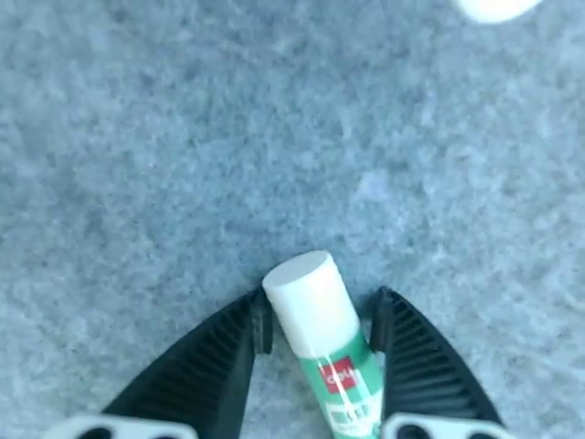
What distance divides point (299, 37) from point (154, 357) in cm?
10.1

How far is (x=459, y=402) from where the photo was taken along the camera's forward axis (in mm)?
82

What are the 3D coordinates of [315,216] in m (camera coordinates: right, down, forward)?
(0.003, -0.001, 0.116)

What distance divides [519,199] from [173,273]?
0.100 metres

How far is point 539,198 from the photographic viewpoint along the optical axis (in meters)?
0.115

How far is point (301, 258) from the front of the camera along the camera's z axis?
11.4 cm

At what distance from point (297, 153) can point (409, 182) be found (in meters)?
0.032

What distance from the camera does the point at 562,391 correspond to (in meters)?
0.129

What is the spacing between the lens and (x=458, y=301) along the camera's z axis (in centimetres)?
12.2

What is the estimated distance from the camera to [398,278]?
0.394ft

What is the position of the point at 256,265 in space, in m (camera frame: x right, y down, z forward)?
(-0.014, 0.013, 0.119)

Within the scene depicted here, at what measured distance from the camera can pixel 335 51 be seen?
105mm

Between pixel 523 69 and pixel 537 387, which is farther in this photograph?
pixel 537 387

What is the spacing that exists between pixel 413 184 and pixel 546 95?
41 mm

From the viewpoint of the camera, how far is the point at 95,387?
12.7cm

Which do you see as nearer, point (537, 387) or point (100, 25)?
point (100, 25)

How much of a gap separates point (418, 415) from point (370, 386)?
1.31 inches

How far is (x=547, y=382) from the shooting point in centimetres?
12.9

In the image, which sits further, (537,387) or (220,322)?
(537,387)

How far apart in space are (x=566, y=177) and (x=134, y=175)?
118 millimetres

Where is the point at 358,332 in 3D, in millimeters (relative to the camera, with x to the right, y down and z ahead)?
(15, 30, 111)
